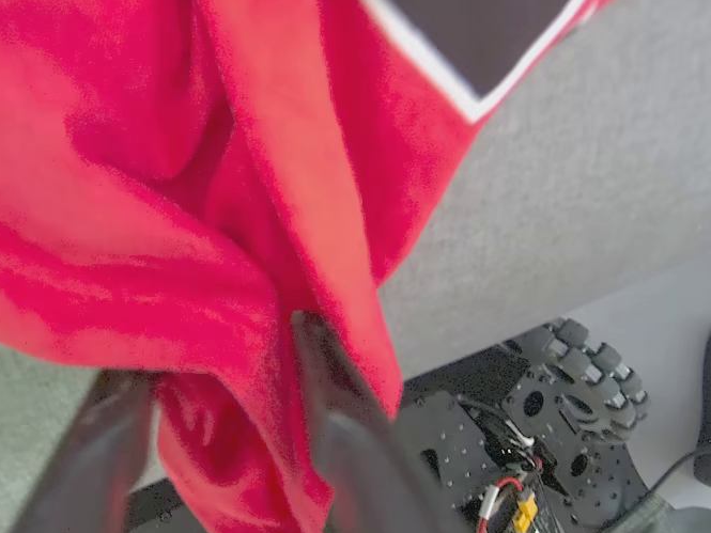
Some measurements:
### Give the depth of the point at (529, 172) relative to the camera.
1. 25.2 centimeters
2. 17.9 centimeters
2

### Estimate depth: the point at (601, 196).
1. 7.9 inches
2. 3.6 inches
1

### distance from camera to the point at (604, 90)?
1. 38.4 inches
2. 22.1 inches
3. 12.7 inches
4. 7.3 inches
4

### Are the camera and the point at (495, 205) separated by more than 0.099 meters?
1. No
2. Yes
2

